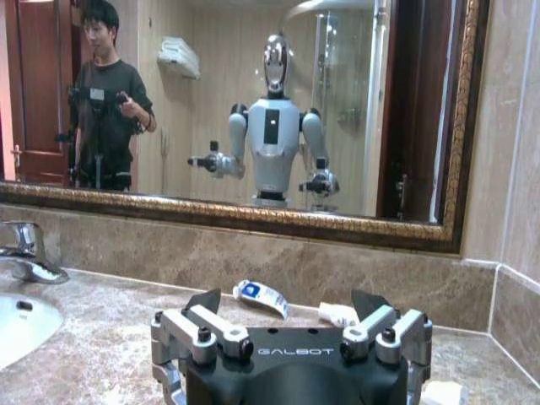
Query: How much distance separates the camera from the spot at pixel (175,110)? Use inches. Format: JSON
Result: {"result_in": 102.5}
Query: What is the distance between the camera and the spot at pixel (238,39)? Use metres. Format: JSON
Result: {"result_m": 2.541}
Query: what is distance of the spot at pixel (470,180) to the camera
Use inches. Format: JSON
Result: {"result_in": 23.6}
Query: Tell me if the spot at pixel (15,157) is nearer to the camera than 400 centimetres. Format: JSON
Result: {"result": true}
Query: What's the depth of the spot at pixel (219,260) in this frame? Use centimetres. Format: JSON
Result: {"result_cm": 70.9}
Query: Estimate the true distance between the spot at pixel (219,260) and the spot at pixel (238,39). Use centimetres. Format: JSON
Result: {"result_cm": 224.2}
